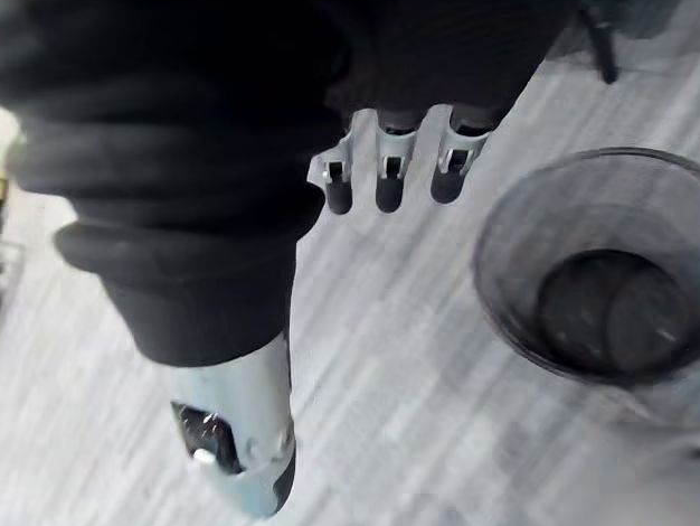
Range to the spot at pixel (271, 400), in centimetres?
It's 6.7 centimetres away.

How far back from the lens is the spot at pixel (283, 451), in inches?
Roughly 2.8 inches from the viewpoint.

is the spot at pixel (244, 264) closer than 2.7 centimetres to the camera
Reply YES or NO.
NO

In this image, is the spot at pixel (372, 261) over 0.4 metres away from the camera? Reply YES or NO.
YES

